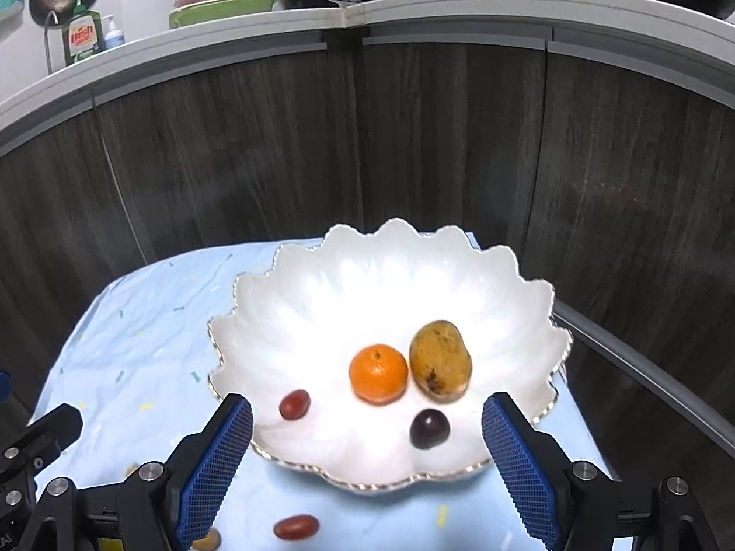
Which way do you tap the red grape @ x=295, y=529, left or right in this view, to close the gap between it and the yellow mango?
right
Suppose the gripper picks items starting from the bottom of the frame and working up. Which of the yellow mango or the red grape @ x=295, y=529 does it pick second?
the yellow mango
Is it wrong to say the yellow mango isn't to the right of the red grape @ x=295, y=529?
yes
If the photo were read like a map with north at the top, which of the yellow mango or the red grape @ x=295, y=529 would be further north?
the yellow mango
